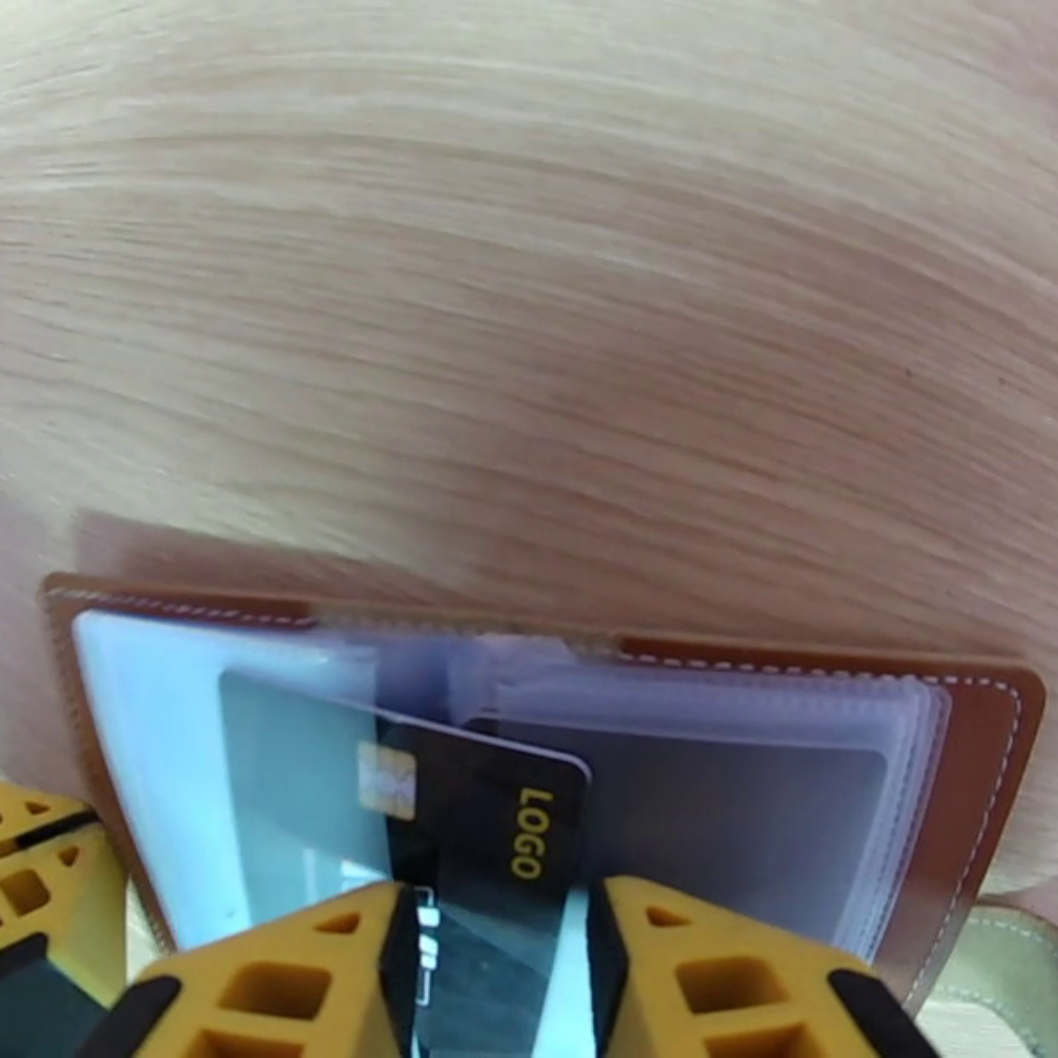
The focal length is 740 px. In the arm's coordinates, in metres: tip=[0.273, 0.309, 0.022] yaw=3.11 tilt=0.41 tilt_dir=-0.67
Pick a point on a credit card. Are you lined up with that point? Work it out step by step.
Credit card: at (514, 816)
Where the gripper would land: (518, 894)
Gap right in the picture ≈ -0.001 m
Gap up in the picture ≈ 0.014 m
Picture right, in the arm's axes = (cos(yaw), sin(yaw)) = (cos(3.11), sin(3.11)) = (-1.000, 0.032)
Picture up, in the arm's axes = (-sin(yaw), cos(yaw)) = (-0.032, -1.000)
Move = gap right × picture right + gap up × picture up = -0.001 × (-1.000, 0.032) + 0.014 × (-0.032, -1.000) = (0.001, -0.014) m
Goal = tip + move = (0.273, 0.309) + (0.001, -0.014) = (0.274, 0.295) m
Length of the move = √(0.001² + (-0.014)²) = 0.014 m
Lined up (within 0.02 m)? 0.014 < 0.02, so yes
